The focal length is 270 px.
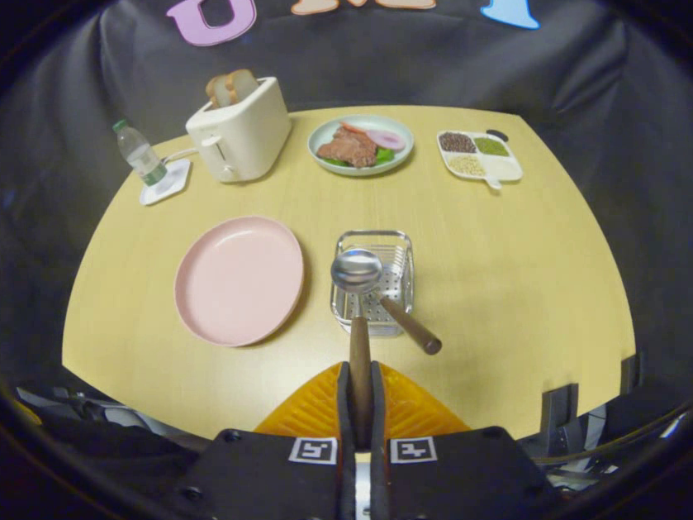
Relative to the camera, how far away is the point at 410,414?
0.280 feet

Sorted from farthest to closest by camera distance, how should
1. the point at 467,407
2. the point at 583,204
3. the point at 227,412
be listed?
the point at 583,204 > the point at 227,412 > the point at 467,407

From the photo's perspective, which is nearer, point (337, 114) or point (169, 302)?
point (169, 302)

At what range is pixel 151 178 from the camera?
0.462 meters

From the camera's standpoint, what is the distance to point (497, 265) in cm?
33.9

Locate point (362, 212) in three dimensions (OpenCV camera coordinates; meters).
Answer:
(0.024, -0.085, 0.418)

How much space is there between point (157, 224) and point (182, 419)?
0.435m

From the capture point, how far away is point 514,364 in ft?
0.871

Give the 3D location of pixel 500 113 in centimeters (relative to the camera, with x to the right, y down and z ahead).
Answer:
(42.3, -47.5, 56.1)

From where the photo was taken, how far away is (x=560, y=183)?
40.4 centimetres

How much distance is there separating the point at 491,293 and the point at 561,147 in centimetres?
78.3

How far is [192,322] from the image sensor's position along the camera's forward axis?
0.331 m

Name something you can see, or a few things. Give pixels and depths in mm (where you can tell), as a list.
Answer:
- water bottle (139,151)
- toaster (239,131): 370 mm
- wire cutlery holder (399,244)
- wooden handle (412,327)
- round wooden table (531,298): 306 mm
- pink plate (239,279): 373 mm

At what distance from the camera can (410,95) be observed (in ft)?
1.992

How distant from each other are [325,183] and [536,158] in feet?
1.535

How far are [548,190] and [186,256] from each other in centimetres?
65.8

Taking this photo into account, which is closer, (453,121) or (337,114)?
(453,121)

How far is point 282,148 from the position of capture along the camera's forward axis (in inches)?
21.20
